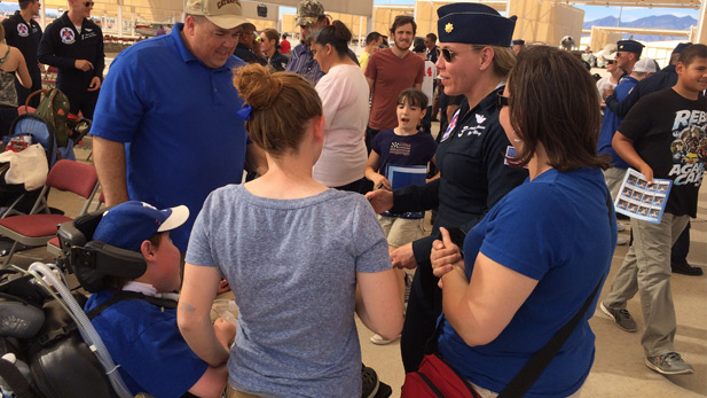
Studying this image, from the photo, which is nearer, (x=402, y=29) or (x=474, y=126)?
(x=474, y=126)

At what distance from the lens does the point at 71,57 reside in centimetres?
587

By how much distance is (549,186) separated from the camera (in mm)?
1224

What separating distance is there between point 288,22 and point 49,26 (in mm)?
51534

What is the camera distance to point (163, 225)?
165 cm

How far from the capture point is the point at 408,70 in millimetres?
5629

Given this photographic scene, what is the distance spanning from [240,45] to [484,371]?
4.41 m

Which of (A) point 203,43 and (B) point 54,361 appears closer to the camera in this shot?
(B) point 54,361

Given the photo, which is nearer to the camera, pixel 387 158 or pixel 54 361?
pixel 54 361

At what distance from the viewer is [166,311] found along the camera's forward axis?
1646mm

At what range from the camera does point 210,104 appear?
2.32 m

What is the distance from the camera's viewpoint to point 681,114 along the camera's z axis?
3.22 metres

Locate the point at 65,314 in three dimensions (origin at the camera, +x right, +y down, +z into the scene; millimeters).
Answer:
(-806, 324, 1506)

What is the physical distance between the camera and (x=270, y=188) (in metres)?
1.26

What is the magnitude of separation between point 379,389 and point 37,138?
369 cm

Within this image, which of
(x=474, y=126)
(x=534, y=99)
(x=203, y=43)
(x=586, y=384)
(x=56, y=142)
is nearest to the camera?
(x=534, y=99)

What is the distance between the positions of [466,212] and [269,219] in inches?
37.8

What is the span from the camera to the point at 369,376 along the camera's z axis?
1726 mm

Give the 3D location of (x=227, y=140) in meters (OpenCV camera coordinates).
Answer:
(-0.57, -0.26, 2.41)

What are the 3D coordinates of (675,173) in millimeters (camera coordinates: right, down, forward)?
(1986, -155, 3314)

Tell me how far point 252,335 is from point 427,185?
1.16 metres

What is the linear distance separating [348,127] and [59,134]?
3.05 metres

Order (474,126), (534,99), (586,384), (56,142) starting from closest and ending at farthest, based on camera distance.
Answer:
(534,99), (474,126), (586,384), (56,142)
